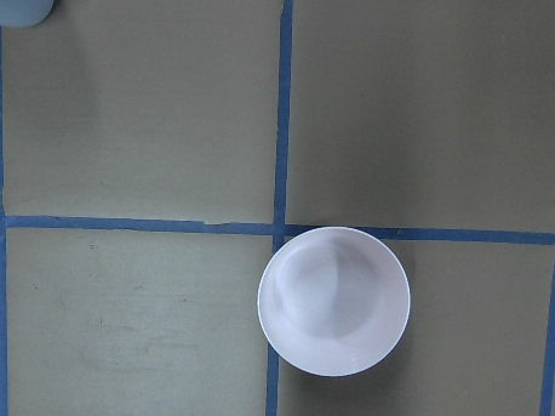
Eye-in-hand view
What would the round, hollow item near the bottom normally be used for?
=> Holding or serving food.
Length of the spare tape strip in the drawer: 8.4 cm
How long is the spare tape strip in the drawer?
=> The spare tape strip in the drawer is 8.4 cm long.
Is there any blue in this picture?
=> Yes, there is.
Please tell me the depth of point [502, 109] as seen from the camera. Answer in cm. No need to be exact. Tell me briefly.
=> About 47 cm from the camera.
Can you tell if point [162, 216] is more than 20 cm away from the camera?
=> yes
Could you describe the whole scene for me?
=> A pale, pinkish-white bowl sits on a flat grey-beige surface marked with blue lines that form a grid. The bowl rests just below and to the right of where two lines cross, covering part of the vertical one. A bit of a pale bluish rounded object shows in the top left corner.
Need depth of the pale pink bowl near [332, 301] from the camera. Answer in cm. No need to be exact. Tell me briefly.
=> Depth: 48 cm.
